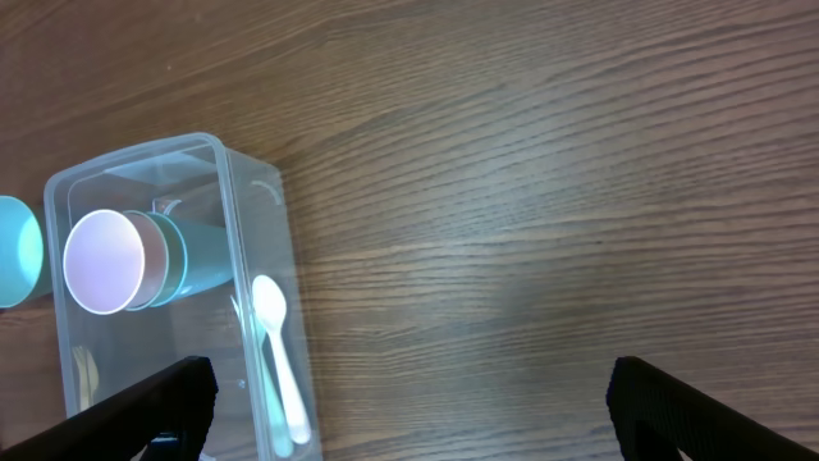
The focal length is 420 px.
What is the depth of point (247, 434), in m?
0.408
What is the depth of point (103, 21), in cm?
47.0
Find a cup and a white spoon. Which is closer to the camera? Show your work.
Cup: pixel (115, 273), depth ≈ 29.5 cm
White spoon: pixel (269, 296), depth ≈ 38.7 cm
Depths: 29.5 < 38.7
Answer: cup
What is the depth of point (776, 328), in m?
0.291
